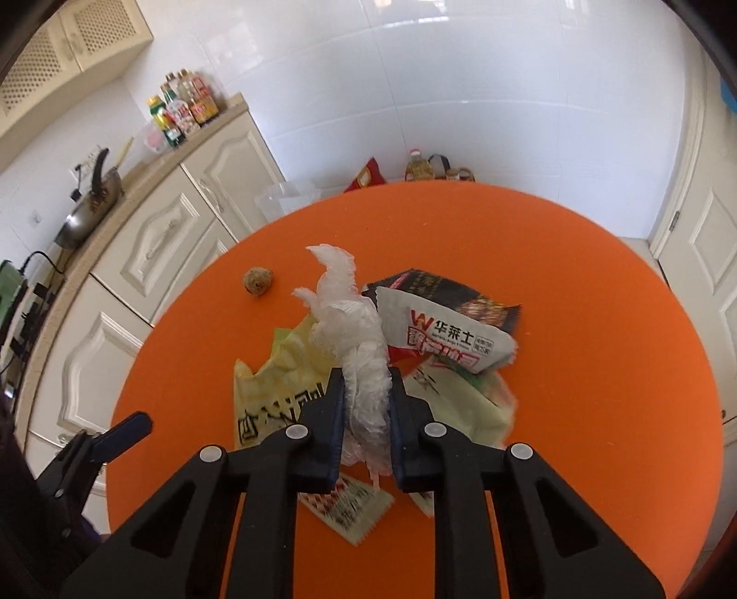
1. How far is pixel <367, 209> from me, looking through this camera?
0.269 meters
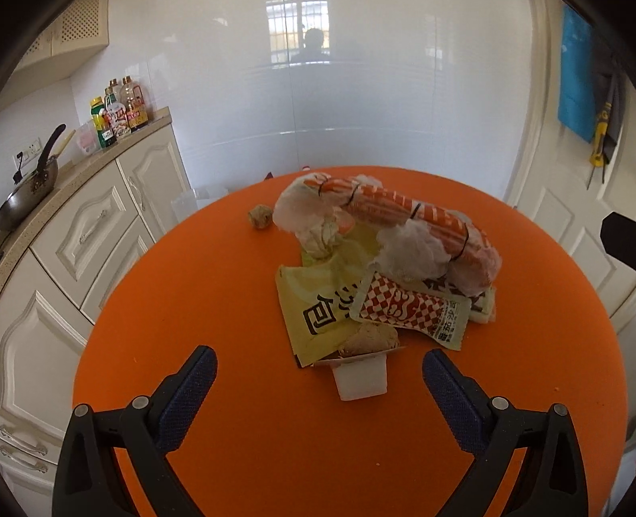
2. How far is pixel <235, 436> from me, looking through this camera?
0.138 meters
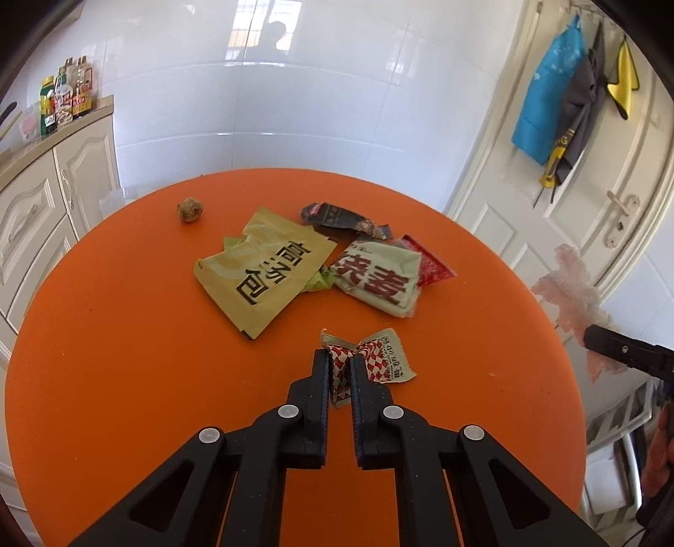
3. How far is pixel <265, 360> from me, looking through this camera?
0.152 meters
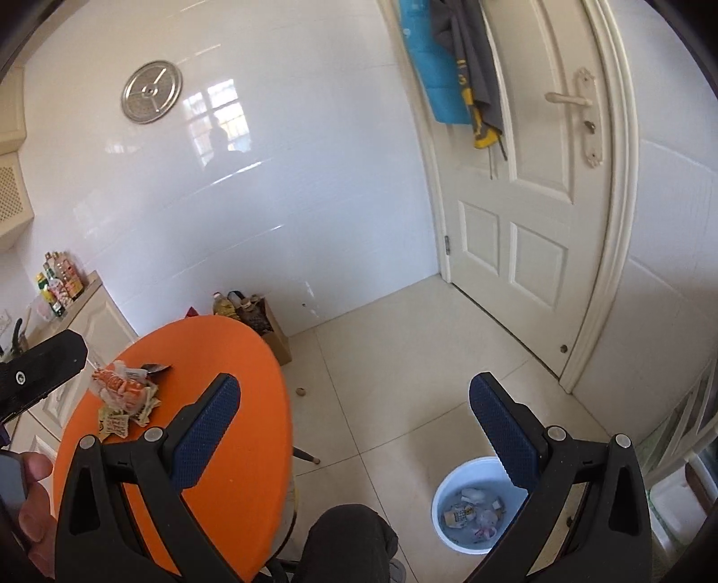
4. How far is pixel <151, 276> from me, looking through this camera?
1.071 meters
